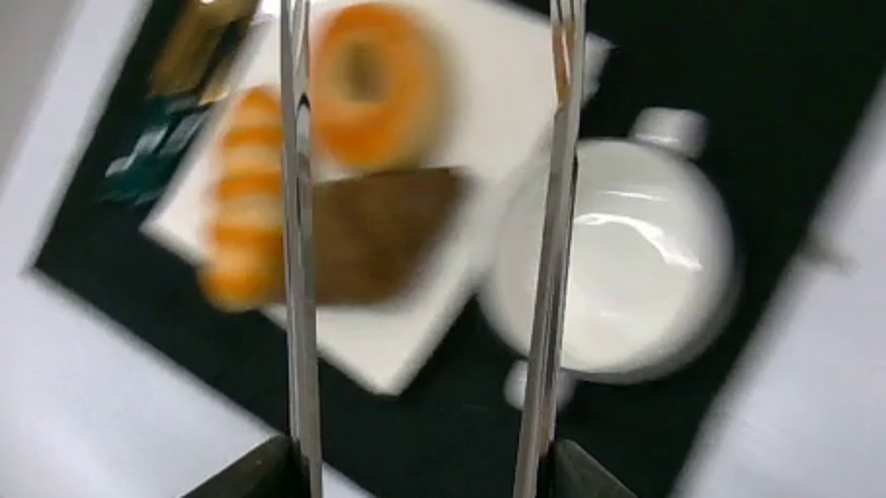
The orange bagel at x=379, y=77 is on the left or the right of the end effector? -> Left.
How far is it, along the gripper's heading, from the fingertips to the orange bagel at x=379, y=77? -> Roughly 11.4 in.
